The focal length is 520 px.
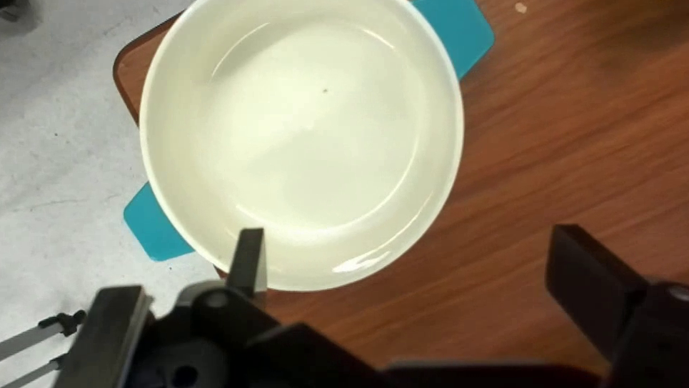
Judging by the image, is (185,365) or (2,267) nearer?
(185,365)

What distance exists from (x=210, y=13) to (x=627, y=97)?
198 mm

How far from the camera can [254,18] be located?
0.232 m

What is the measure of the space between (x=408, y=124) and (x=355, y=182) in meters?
0.039

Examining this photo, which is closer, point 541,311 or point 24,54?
point 541,311

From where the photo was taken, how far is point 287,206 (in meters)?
0.266

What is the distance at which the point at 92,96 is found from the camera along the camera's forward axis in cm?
98.3

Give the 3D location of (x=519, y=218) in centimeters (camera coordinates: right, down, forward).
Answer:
(8.8, 1.2, 26.9)

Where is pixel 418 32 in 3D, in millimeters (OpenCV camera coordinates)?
(27, -60, 195)

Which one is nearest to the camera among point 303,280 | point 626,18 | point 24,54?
point 303,280

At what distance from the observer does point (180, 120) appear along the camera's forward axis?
0.230m

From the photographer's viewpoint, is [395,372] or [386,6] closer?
[395,372]

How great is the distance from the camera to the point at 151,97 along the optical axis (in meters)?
0.203

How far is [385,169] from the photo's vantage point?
26.3cm

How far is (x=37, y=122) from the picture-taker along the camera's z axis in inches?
39.11

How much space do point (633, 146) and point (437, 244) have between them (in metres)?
0.106

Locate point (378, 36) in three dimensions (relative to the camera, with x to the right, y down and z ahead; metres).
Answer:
(0.016, -0.073, 0.243)

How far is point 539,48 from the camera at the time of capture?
256mm

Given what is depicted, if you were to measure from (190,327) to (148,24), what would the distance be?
97.6 cm

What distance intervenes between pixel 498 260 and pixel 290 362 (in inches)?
8.05

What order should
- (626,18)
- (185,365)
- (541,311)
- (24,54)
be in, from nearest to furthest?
(185,365)
(626,18)
(541,311)
(24,54)

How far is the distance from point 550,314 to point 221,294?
0.212 metres

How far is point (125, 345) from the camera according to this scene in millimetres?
96
